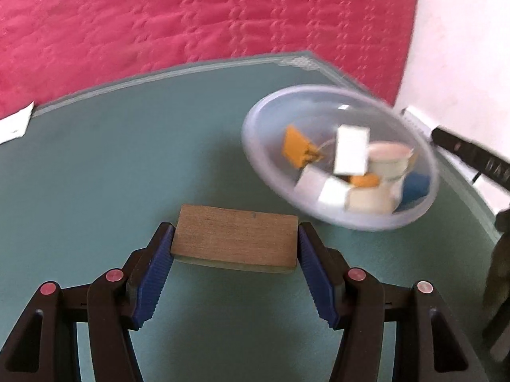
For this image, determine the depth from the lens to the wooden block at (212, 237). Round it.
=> 11 cm
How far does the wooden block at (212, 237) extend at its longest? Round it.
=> 6 cm
